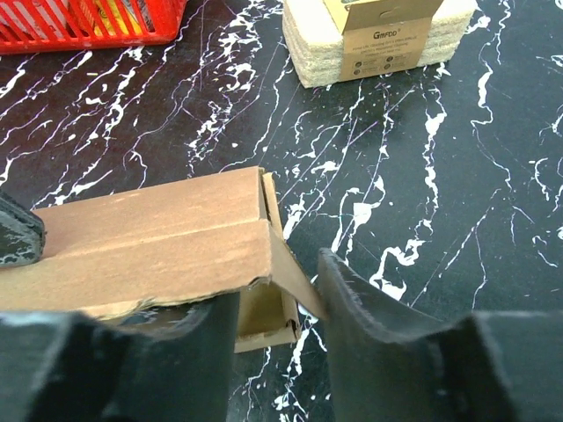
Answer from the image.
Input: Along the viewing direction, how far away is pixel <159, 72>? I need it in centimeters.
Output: Around 35.3 centimeters.
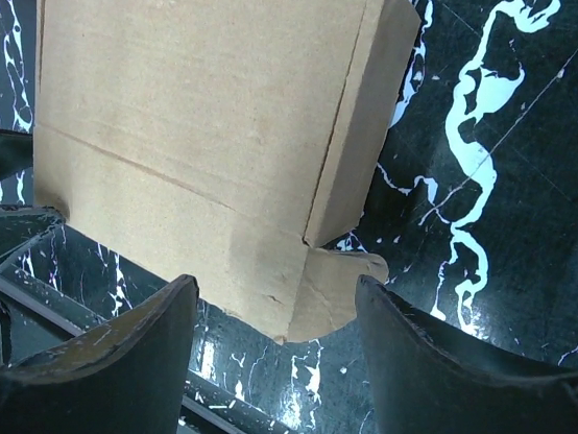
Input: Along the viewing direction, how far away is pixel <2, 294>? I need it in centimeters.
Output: Around 39.0 centimeters.
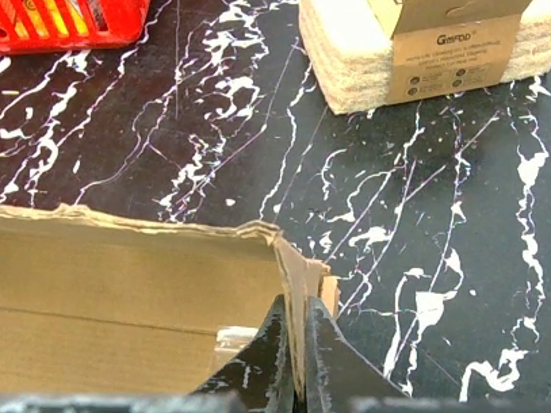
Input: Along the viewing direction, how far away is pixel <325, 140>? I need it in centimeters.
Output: Around 32.2 centimeters.
